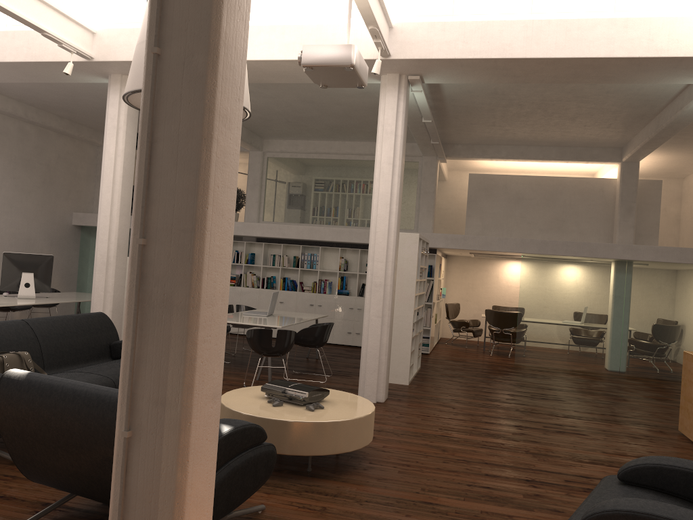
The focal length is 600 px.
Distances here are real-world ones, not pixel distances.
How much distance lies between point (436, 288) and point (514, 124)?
4642 mm

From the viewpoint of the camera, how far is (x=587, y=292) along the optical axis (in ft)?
45.9

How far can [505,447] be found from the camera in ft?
23.6

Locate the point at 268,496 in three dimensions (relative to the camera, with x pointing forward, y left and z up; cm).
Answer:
(515, 67, -203)

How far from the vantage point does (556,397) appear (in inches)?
413

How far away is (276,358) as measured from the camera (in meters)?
12.6

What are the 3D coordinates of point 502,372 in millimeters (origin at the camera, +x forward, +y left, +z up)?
(12947, -3365, -2416)

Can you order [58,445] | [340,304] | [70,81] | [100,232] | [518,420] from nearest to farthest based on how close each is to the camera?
[58,445] < [518,420] < [100,232] < [70,81] < [340,304]

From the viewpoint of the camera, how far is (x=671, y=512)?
3.25 metres

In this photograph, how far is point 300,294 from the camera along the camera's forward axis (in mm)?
15561

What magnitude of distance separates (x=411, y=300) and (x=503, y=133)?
5.30 metres

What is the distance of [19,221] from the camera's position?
14814mm

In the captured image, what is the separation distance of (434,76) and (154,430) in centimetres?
750

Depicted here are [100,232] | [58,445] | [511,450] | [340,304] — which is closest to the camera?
[58,445]

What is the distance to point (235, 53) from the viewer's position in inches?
124

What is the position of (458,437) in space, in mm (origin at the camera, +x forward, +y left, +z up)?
(7455, -1391, -2207)

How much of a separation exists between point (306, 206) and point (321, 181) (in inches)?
31.2

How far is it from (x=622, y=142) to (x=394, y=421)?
9.47m

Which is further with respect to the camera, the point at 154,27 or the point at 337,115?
the point at 337,115

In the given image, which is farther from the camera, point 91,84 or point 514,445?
point 91,84

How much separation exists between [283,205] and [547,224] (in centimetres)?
695

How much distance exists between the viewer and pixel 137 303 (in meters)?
2.96

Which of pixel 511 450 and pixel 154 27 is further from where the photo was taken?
pixel 511 450
